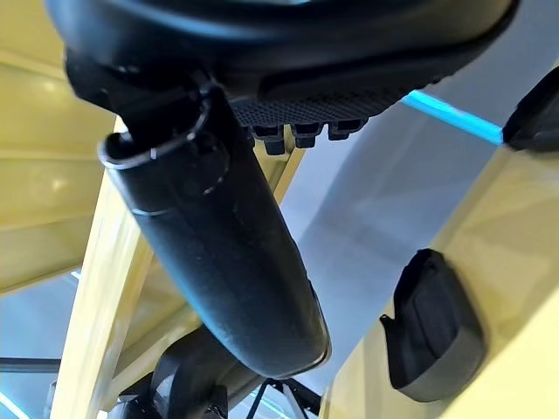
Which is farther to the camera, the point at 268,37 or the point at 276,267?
the point at 276,267

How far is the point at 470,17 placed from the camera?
46 mm

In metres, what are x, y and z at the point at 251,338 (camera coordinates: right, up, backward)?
(-0.008, -0.034, -0.073)

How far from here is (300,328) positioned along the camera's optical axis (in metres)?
0.075

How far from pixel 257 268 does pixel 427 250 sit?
510mm

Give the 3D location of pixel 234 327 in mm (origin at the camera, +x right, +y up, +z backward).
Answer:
(-12, -30, -71)

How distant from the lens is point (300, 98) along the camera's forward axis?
5.7 cm

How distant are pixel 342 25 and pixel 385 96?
21mm

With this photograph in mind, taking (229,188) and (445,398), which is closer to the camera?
(229,188)

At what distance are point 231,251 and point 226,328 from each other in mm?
25

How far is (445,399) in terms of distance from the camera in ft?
1.046

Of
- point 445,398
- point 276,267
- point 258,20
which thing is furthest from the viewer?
point 445,398

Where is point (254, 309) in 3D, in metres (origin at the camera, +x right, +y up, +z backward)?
(-0.007, -0.024, -0.068)

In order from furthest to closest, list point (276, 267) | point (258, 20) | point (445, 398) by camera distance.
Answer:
point (445, 398) > point (276, 267) > point (258, 20)

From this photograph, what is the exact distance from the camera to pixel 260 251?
63 mm

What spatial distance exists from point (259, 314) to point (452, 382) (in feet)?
1.119

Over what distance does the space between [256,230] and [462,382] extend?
36.4cm

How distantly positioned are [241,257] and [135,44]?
0.149ft

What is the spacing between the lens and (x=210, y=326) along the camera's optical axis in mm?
74

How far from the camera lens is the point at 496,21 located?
0.048 m

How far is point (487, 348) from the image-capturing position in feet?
0.980

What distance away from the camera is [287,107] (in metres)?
0.062
